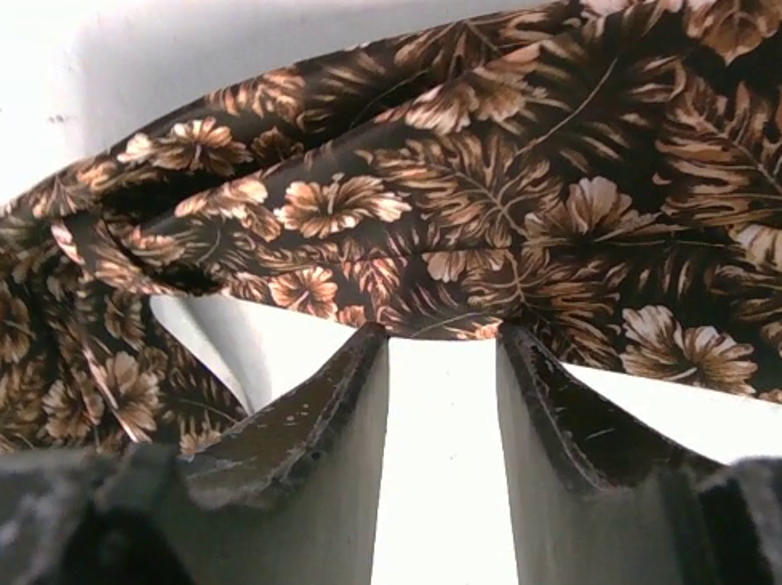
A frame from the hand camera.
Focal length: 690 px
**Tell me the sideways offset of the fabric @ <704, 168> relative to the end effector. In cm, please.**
3.9 to the right

